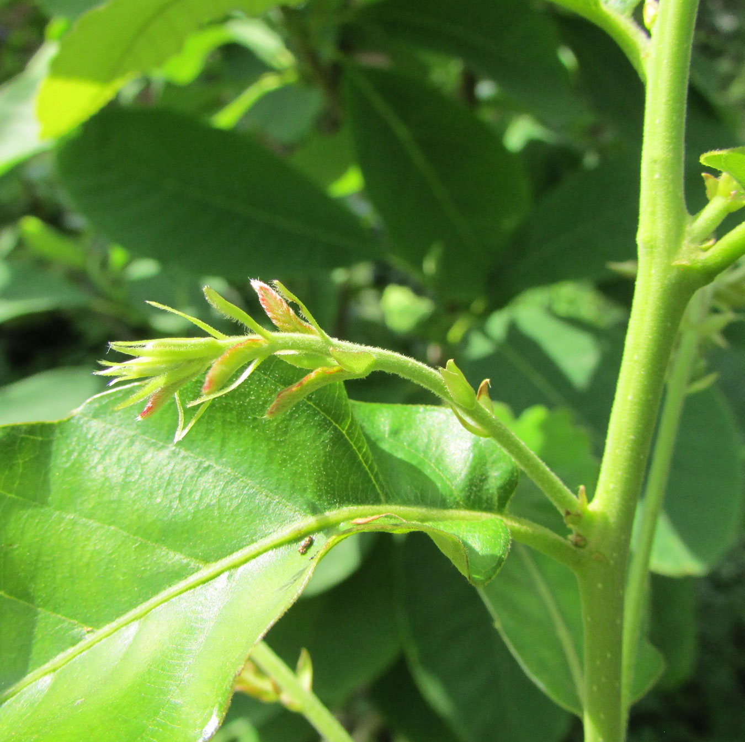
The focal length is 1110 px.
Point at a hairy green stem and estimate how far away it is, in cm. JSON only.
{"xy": [659, 482], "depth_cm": 18.0}
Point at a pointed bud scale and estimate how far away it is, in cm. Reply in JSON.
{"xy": [306, 388], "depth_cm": 14.0}
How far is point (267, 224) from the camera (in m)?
0.333
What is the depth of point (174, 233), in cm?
32.0
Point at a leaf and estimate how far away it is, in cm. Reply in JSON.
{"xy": [203, 198], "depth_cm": 32.4}
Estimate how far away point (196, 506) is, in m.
0.164
